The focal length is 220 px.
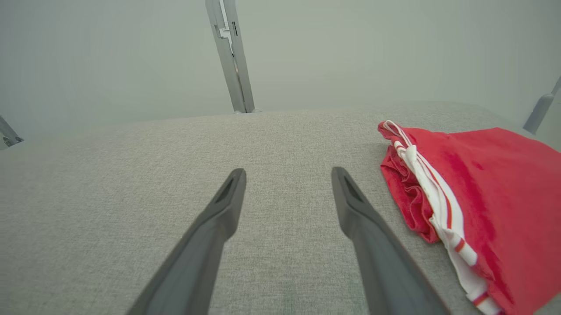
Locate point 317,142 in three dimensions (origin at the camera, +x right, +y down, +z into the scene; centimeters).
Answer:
(5.3, -2.0, 30.3)

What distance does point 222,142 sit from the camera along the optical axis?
331 millimetres

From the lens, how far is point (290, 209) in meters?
0.213

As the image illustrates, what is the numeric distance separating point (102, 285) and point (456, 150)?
35.3 cm

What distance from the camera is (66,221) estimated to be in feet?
0.759

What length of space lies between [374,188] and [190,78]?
676 millimetres

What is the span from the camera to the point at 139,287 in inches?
6.70

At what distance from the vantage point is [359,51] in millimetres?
620

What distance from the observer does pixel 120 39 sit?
2.073ft

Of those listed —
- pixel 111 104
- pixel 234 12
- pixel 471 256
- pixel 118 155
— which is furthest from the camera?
pixel 111 104

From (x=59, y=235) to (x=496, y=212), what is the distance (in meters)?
0.411

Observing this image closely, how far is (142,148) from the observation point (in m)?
0.345

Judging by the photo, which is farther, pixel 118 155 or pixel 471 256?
pixel 118 155

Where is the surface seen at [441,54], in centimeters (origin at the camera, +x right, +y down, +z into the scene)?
(46.5, -29.7, 60.8)

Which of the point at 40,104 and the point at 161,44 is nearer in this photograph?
the point at 161,44

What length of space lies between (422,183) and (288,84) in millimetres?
581

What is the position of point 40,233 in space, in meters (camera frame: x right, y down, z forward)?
(-0.265, 0.084, 0.223)

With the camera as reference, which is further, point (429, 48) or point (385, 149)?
point (429, 48)

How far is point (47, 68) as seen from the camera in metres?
0.688

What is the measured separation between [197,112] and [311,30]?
1.508ft

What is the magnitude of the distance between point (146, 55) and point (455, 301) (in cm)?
85.5

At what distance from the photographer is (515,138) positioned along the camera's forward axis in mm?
232

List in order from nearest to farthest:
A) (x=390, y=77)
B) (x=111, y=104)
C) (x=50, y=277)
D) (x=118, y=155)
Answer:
(x=50, y=277) < (x=118, y=155) < (x=390, y=77) < (x=111, y=104)
